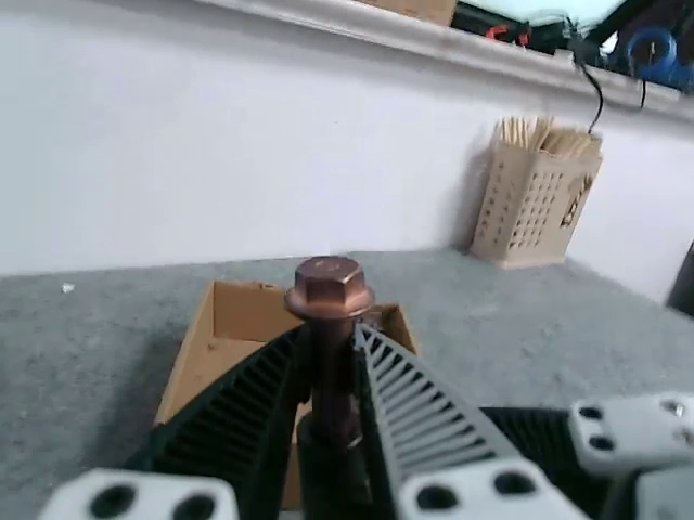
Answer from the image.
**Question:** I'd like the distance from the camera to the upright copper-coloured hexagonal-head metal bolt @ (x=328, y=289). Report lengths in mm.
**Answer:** 106 mm

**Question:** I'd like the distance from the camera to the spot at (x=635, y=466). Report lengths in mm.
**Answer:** 107 mm

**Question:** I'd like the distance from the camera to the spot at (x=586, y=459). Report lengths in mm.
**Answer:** 115 mm

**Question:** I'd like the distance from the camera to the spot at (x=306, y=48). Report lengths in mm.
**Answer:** 468 mm

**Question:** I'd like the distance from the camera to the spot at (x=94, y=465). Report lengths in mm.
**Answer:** 267 mm

